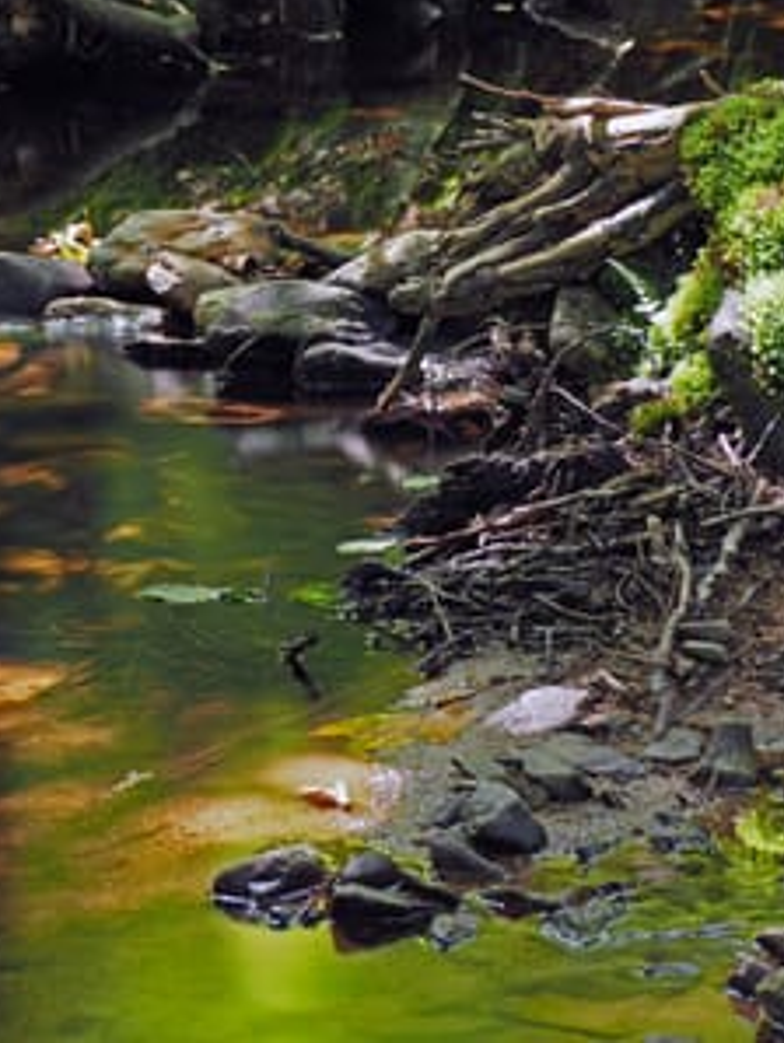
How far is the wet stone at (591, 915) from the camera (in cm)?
555.1
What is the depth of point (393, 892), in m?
5.61
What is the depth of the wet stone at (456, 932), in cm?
554.3
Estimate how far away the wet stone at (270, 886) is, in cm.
580.1
